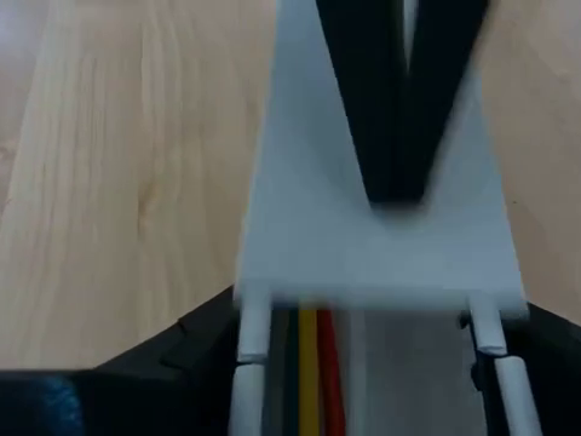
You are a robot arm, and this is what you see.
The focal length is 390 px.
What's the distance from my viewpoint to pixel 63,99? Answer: Roughly 163mm.
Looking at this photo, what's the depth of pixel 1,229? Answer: Estimated at 133mm.
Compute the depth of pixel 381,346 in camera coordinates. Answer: 103mm, roughly.
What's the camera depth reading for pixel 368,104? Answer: Looks like 75mm.
